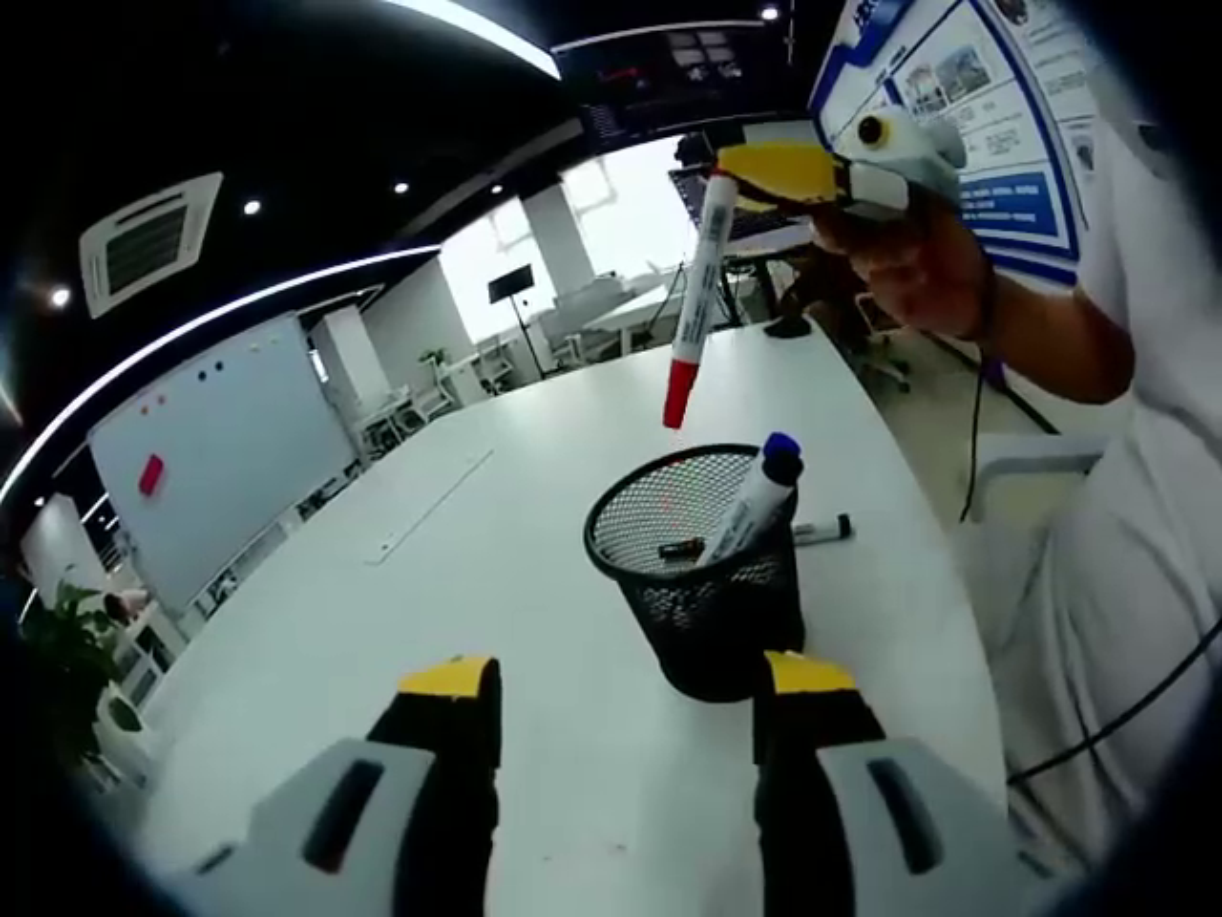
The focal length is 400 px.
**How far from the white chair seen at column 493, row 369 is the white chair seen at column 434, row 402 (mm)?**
About 1262 millimetres.

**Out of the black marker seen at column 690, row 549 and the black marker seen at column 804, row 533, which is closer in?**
The black marker seen at column 690, row 549.

